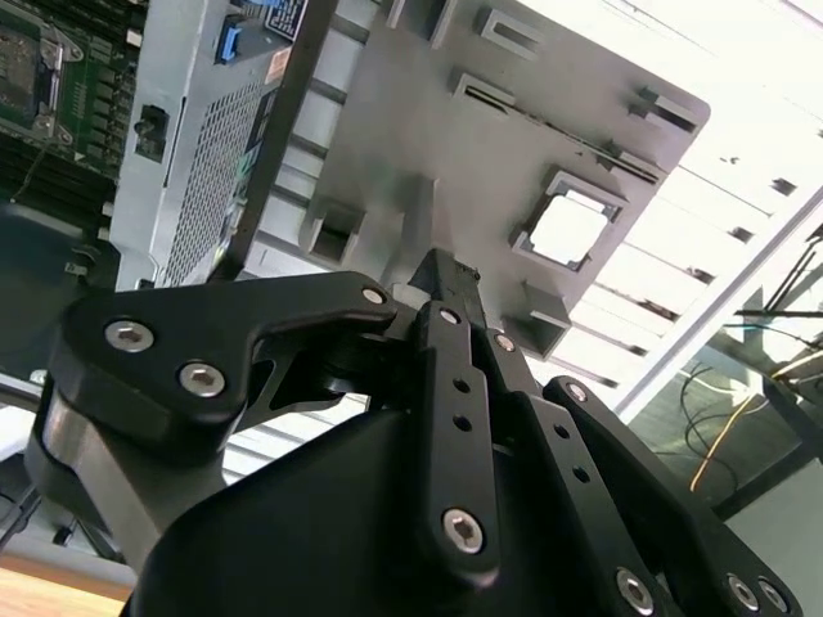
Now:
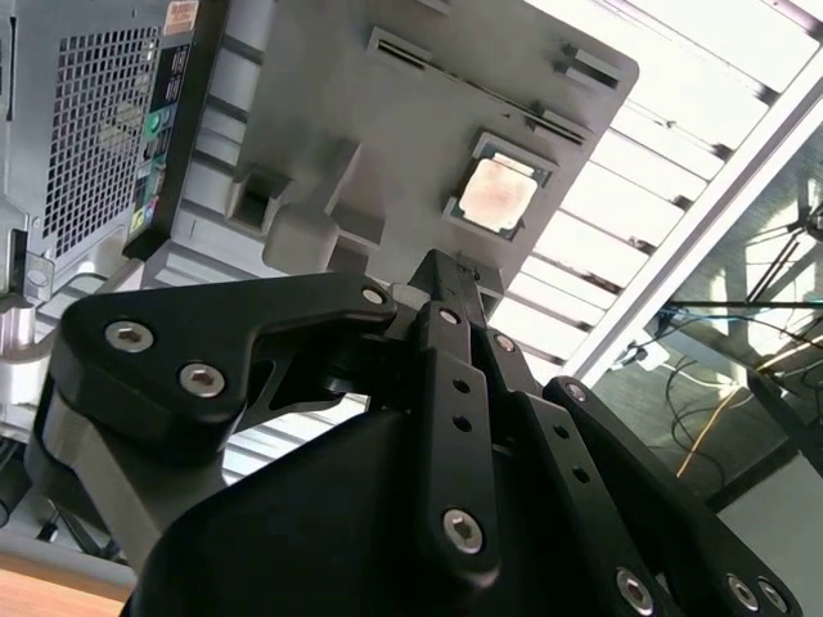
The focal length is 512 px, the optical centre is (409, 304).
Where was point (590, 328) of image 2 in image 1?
[644, 352]
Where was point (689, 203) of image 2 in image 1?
[749, 235]
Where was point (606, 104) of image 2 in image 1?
[675, 144]
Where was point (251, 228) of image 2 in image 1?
[329, 261]
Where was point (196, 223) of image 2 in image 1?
[267, 252]
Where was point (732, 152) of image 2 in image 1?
[794, 187]
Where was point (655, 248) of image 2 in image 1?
[712, 277]
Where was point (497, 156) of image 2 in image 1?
[570, 193]
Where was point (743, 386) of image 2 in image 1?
[759, 392]
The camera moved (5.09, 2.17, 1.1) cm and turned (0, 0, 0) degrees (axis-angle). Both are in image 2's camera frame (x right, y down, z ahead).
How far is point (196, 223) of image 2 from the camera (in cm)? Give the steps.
Same point in image 1: (267, 252)
Lens distortion: small
Corrected for the turn = (267, 252) rotated by (0, 0, 0) degrees = (267, 252)
Parallax in x = 267 − 196 = 71 px
Pixels from centre = 267 − 409 = -142 px
Depth = (focal length × move right − pixels from centre × move ahead) / parallax = (512 × 5.09 − (-142) × 1.1) / 71 = (2606.08 − (-156.2)) / 71 = 2762.28 / 71 = 38.9 cm
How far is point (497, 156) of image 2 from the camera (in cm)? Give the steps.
Same point in image 1: (570, 193)
Lens distortion: small
Corrected for the turn = (570, 193) rotated by (0, 0, 0) degrees = (570, 193)
Parallax in x = 570 − 497 = 73 px
Pixels from centre = 570 − 409 = 161 px
Depth = (focal length × move right − pixels from centre × move ahead) / parallax = (512 × 5.09 − 161 × 1.1) / 73 = (2606.08 − 177.1) / 73 = 2428.98 / 73 = 33.3 cm
